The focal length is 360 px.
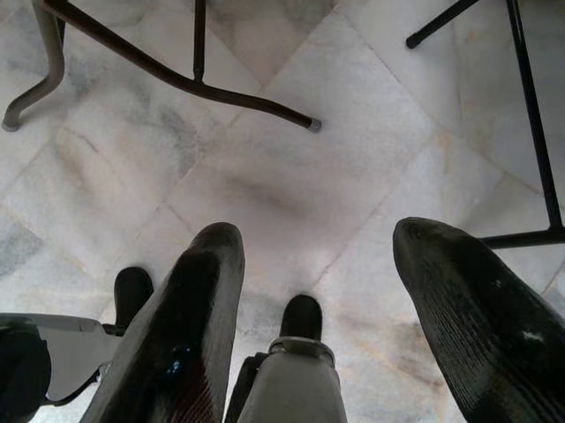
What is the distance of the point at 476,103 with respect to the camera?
686mm

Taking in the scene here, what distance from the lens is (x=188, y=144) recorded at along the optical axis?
2.290 ft

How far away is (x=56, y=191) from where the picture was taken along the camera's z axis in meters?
0.699

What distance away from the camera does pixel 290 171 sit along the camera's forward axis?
67.8 centimetres

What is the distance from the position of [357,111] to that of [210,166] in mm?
305

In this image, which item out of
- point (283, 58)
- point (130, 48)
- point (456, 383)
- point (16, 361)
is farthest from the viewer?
point (283, 58)

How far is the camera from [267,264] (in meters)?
0.651

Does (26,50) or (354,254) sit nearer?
(354,254)

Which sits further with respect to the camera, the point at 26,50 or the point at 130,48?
the point at 26,50

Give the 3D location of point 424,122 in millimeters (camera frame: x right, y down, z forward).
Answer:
(274, -171, 683)

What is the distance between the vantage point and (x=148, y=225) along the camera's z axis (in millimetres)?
675

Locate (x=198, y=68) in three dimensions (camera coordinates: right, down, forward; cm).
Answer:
(-13.5, -23.1, 57.0)

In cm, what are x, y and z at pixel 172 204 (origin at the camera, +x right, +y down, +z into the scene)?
(-20.9, -1.2, 67.9)

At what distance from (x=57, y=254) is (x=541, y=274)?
2.939 feet

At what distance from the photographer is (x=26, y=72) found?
29.43 inches

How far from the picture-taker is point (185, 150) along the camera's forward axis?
27.40 inches

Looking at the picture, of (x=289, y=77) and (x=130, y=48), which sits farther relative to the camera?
(x=289, y=77)

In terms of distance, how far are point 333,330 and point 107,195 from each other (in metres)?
0.497

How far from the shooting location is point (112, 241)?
2.211 feet

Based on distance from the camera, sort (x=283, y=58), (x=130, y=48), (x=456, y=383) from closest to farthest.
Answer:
(x=456, y=383), (x=130, y=48), (x=283, y=58)

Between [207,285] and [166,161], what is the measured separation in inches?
26.49

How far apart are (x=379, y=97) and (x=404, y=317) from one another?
41.8 centimetres

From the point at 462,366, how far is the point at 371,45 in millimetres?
762
